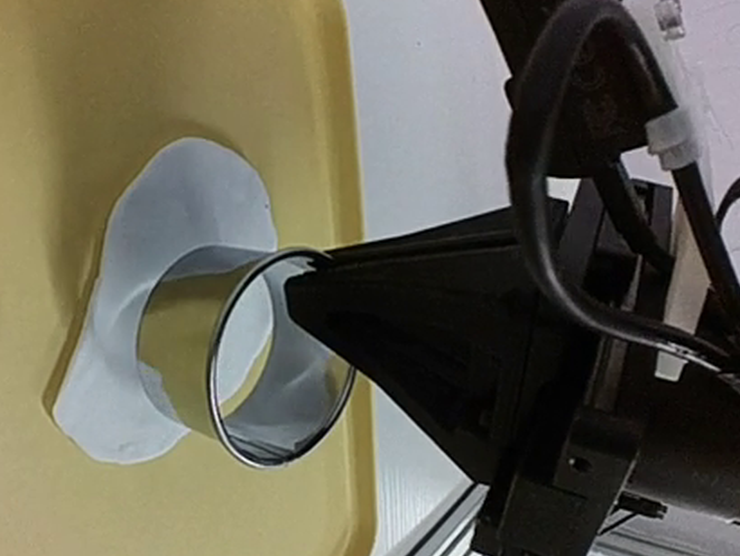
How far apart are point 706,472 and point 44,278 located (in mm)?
176

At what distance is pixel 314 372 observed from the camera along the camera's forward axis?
0.184 m

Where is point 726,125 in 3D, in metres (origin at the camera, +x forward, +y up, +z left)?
(0.562, 0.159, -0.377)

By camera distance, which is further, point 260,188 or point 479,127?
point 479,127

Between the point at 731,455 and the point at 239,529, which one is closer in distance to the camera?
the point at 731,455

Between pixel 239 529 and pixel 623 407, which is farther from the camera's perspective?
pixel 239 529

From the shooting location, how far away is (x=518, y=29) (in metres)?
0.098

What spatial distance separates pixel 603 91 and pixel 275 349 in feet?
0.410

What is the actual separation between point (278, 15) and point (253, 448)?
159 mm

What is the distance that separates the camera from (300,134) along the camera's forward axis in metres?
0.239

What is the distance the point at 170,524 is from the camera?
0.674 feet

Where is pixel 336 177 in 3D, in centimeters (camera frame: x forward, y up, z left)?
(25.8, 4.2, 1.4)

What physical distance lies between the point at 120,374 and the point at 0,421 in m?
0.041

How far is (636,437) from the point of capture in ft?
0.335

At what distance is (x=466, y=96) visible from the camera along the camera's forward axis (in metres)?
0.357

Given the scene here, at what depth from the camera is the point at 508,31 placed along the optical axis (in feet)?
0.326

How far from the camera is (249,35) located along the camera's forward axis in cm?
20.9

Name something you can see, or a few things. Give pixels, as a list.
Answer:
- metal ring [188, 352]
